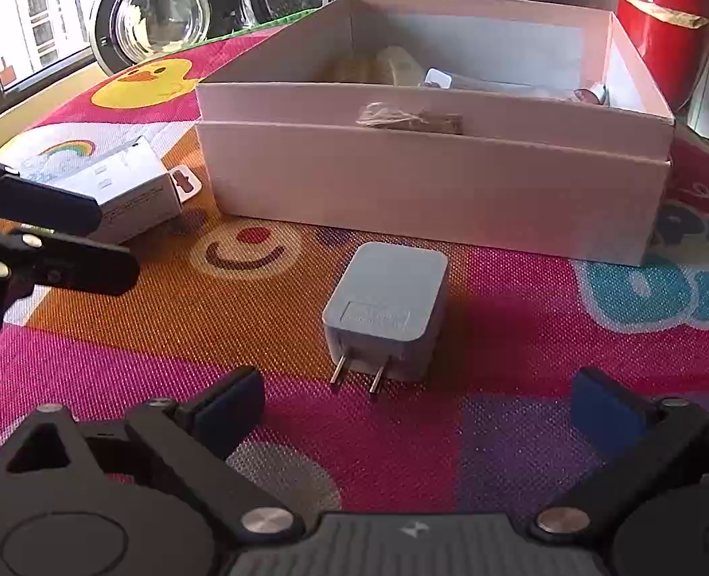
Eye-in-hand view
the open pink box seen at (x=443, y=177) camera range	188 millimetres
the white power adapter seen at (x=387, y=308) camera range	158 millimetres
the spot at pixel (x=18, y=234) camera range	129 millimetres
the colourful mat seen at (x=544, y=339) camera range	168 millimetres
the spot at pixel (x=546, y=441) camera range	138 millimetres
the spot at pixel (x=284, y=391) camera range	164 millimetres
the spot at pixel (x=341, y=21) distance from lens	323 millimetres
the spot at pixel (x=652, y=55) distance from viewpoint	914 millimetres
